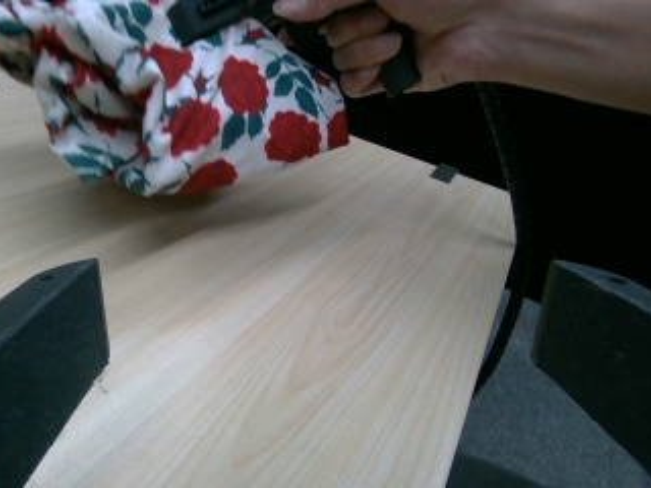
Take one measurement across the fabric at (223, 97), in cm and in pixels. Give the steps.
Real size ≈ 18.1 cm
Edge pixels: (39, 97), (342, 97)
Apparent size = 342 − 39 = 303 px
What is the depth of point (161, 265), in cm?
25.2
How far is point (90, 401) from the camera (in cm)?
17.1
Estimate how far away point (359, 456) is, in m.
0.172
